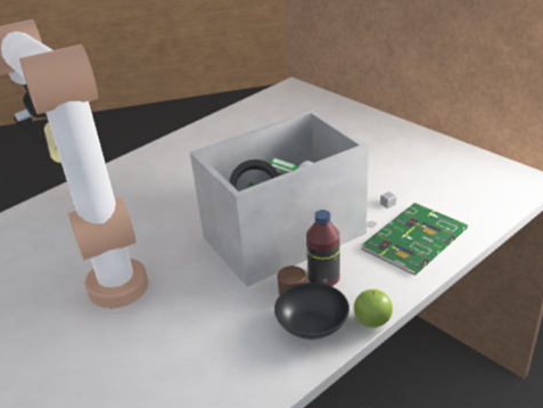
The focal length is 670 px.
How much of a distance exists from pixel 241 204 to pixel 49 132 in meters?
0.652

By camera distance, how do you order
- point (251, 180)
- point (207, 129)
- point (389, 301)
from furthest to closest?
point (207, 129)
point (251, 180)
point (389, 301)

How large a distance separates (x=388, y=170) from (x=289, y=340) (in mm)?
614

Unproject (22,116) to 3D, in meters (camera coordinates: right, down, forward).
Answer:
(-0.573, -0.200, 1.535)

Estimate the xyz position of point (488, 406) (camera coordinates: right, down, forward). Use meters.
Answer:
(0.620, 0.576, 1.882)

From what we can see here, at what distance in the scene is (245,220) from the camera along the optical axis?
125.3cm

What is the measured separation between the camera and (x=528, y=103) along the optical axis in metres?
1.557

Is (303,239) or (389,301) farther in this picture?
(303,239)

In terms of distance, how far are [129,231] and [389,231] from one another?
556 mm

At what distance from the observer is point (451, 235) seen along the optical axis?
1.413 metres

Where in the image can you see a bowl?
(312, 310)

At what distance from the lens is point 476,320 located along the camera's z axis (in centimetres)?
199.8

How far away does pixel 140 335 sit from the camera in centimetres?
124.7

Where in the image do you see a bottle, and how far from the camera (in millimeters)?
(323,250), 1268 millimeters

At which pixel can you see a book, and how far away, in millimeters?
(414, 237), 1415 millimeters

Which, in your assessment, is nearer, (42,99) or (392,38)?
(42,99)

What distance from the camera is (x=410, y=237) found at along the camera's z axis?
55.75 inches

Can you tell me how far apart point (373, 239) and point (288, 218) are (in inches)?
8.64

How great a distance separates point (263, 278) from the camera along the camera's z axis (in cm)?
135.4

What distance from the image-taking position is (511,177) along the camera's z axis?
1598 mm
